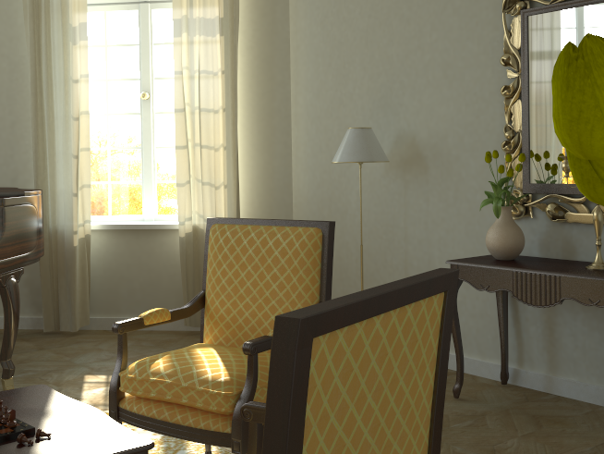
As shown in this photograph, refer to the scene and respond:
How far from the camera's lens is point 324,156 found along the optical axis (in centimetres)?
613

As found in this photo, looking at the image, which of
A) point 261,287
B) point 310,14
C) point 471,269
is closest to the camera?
point 261,287

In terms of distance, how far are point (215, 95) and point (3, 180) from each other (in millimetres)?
1959

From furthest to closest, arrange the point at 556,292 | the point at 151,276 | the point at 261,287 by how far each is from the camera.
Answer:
1. the point at 151,276
2. the point at 556,292
3. the point at 261,287

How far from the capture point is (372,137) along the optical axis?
17.4ft

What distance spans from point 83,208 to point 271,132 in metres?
1.61

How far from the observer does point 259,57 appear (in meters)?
6.39

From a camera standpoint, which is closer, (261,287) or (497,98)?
(261,287)

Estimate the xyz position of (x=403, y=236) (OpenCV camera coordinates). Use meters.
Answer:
(0.68, 0.06, 5.57)

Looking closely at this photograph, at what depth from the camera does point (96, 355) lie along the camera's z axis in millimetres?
5780

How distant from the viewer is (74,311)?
6392 mm

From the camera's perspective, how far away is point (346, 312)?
141cm

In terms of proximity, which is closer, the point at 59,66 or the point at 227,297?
the point at 227,297

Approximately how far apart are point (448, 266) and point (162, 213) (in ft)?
8.79

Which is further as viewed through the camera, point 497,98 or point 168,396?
point 497,98

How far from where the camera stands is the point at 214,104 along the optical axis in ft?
20.5

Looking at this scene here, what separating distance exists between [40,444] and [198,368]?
0.72m

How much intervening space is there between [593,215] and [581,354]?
883 mm

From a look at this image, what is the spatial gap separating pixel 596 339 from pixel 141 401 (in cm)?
258

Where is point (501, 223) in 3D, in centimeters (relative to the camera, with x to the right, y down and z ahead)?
(110, -2, 455)

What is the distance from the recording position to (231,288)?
3547mm

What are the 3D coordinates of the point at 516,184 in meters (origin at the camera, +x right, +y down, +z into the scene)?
(1.24, -0.25, 4.80)

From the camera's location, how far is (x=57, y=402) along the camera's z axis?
292cm
